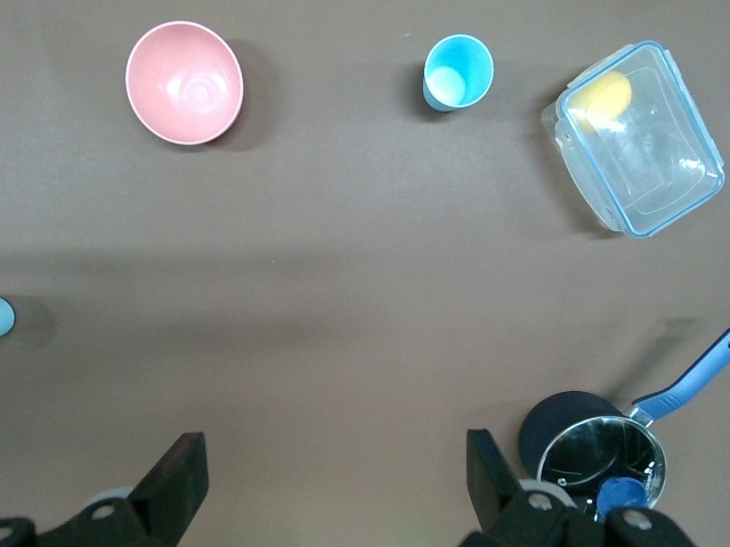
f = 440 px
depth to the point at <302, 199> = 58.4 centimetres
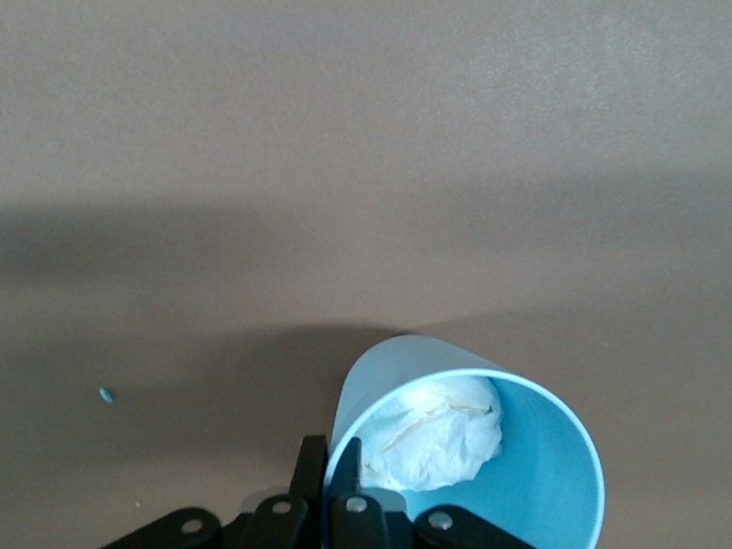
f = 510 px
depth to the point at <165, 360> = 21.4 centimetres
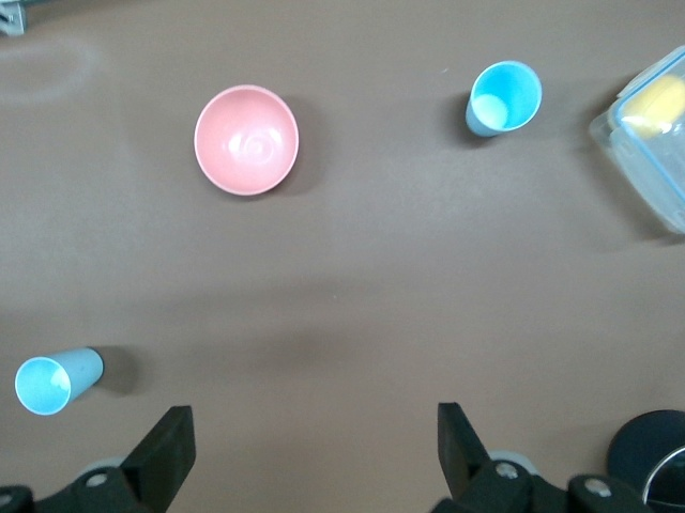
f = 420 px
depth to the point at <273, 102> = 52.5 centimetres
